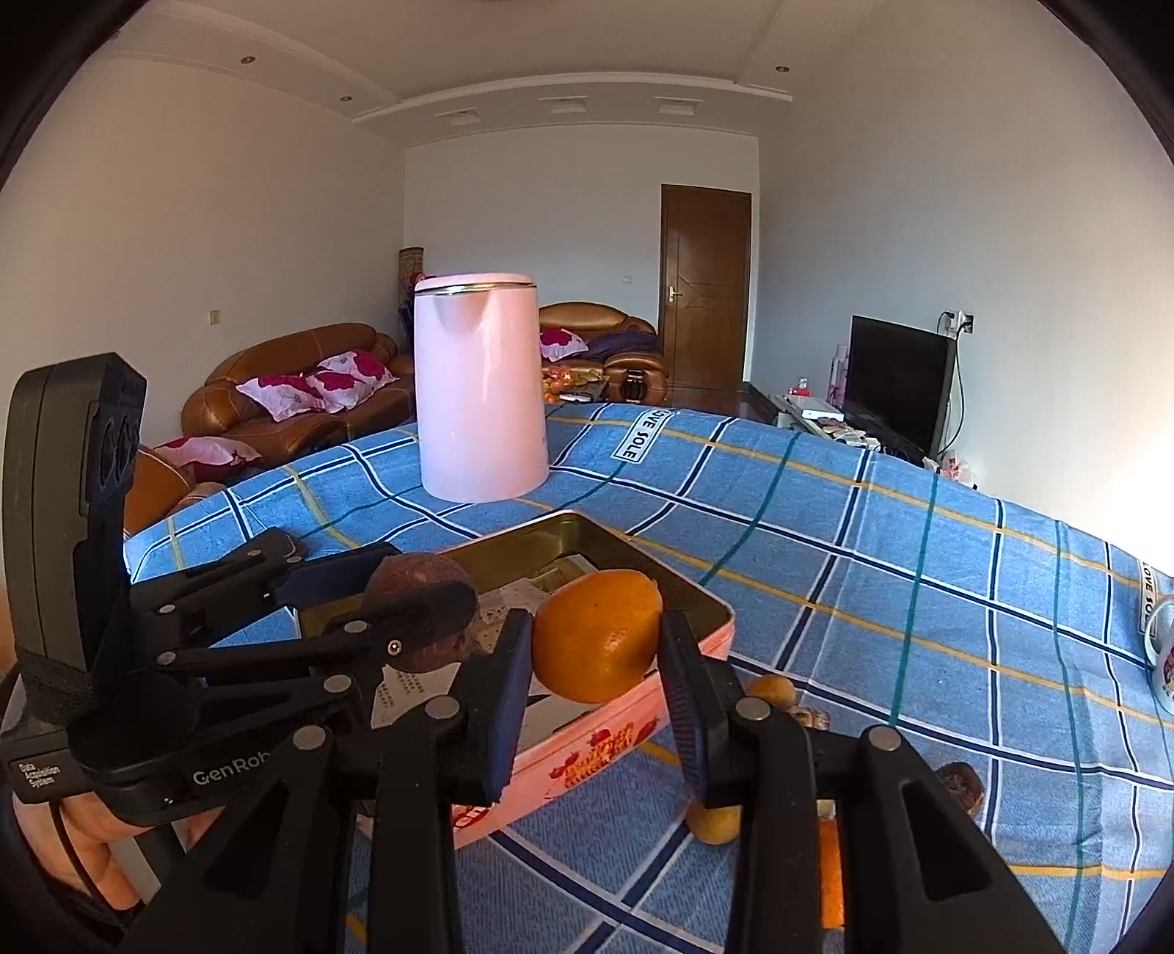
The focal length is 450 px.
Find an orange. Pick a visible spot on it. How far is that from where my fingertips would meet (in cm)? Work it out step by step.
Where the fingertips would meet: at (596, 629), depth ≈ 12.9 cm
Orange: at (596, 630), depth ≈ 11.1 cm
Ahead = object depth − fingertip depth = 11.1 − 12.9 = -1.8 cm
Right of the fingertips ≈ 0.0 cm
Down from the fingertips ≈ -0.5 cm
Distance = √(ahead² + right² + down²) = √((-1.8)² + 0.0² + (-0.5)²) = 1.9 cm
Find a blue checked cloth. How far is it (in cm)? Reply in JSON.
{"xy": [923, 604], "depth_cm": 27.3}
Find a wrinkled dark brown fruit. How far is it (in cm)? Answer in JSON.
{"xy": [401, 574], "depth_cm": 15.0}
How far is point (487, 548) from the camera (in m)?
0.281
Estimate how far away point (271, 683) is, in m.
0.080
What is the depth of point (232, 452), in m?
1.146
